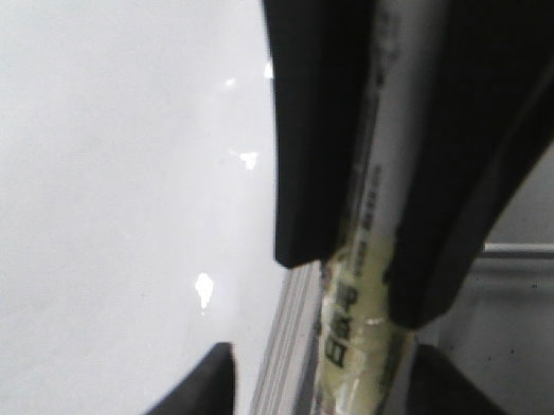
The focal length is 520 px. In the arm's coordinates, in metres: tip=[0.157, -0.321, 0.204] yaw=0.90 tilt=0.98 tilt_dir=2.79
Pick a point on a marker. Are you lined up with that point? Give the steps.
Marker: pixel (349, 361)
Where the gripper would land if lowered straight down: (320, 381)
Error right in the image: about 0.013 m
Error up in the image: about -0.001 m
Image right, in the arm's axes = (cos(yaw), sin(yaw)) = (cos(0.90), sin(0.90)) = (0.622, 0.783)
Image up, in the arm's axes = (-sin(yaw), cos(yaw)) = (-0.783, 0.622)
Move = error right * image right + error up * image up = 0.013 * (0.622, 0.783) + (-0.001) * (-0.783, 0.622) = (0.009, 0.010) m
Goal = tip + move = (0.157, -0.321) + (0.009, 0.010) = (0.166, -0.311) m
Length of the move = sqrt(0.009^2 + 0.010^2) = 0.013 m
Lined up (within 0.02 m)? 0.013 < 0.02, so yes
